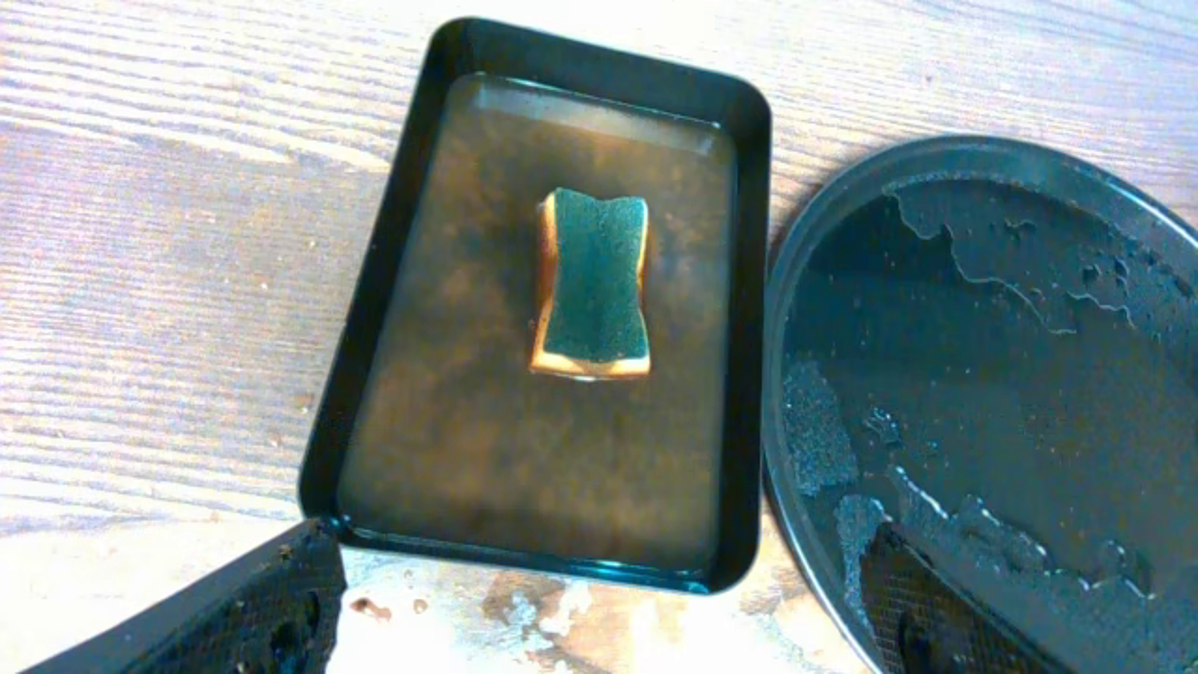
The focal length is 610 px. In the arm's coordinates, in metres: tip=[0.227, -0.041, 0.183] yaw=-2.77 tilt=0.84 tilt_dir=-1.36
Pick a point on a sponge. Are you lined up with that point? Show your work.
Sponge: pixel (592, 336)
Where the gripper would land if it went straight down: (522, 562)
Error right in the picture ~ 0.025 m
Error up in the picture ~ 0.099 m
Picture right, in the arm's axes = (cos(yaw), sin(yaw)) = (cos(-2.77), sin(-2.77)) = (-0.932, -0.363)
Picture up, in the arm's axes = (-sin(yaw), cos(yaw)) = (0.363, -0.932)
Move = error right * picture right + error up * picture up = 0.025 * (-0.932, -0.363) + 0.099 * (0.363, -0.932) = (0.013, -0.101) m
Target = tip + move = (0.227, -0.041) + (0.013, -0.101) = (0.240, -0.142) m
Length of the move = sqrt(0.013**2 + (-0.101)**2) = 0.102 m
Lined up (within 0.02 m)? 0.102 >= 0.02, so no
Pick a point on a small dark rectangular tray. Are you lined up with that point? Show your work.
Small dark rectangular tray: pixel (538, 58)
Where the gripper would land if it went straight down: (522, 562)
Error right in the picture ~ -0.008 m (measured parallel to the ground, though from here the point appears right of the landing spot)
Error up in the picture ~ 0.260 m
Picture right, in the arm's axes = (cos(yaw), sin(yaw)) = (cos(-2.77), sin(-2.77)) = (-0.932, -0.363)
Picture up, in the arm's axes = (-sin(yaw), cos(yaw)) = (0.363, -0.932)
Move = error right * picture right + error up * picture up = -0.008 * (-0.932, -0.363) + 0.260 * (0.363, -0.932) = (0.102, -0.239) m
Target = tip + move = (0.227, -0.041) + (0.102, -0.239) = (0.329, -0.280) m
Length of the move = sqrt(0.102**2 + (-0.239)**2) = 0.260 m
Lined up (within 0.02 m)? 0.260 >= 0.02, so no
